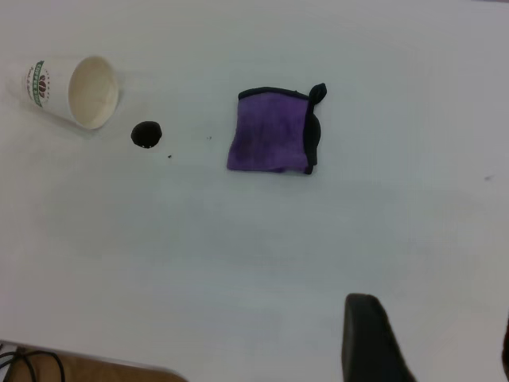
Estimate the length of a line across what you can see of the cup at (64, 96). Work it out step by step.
Physical span ≈ 7.0 cm
Edges: (63, 58), (66, 119)
Apparent span = √((66 − 63)² + (119 − 58)²) = 61 px
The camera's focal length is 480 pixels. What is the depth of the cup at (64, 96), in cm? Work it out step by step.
Distance = focal length × physical span / apparent span = 480 × 7.0 / 61 = 55.1 cm
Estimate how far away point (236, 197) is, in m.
0.556
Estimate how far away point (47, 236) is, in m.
0.542
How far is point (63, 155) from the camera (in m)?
0.600
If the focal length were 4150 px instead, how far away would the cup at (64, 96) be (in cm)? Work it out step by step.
Distance = focal length × physical span / apparent span = 4150 × 7.0 / 61 = 476.2 cm
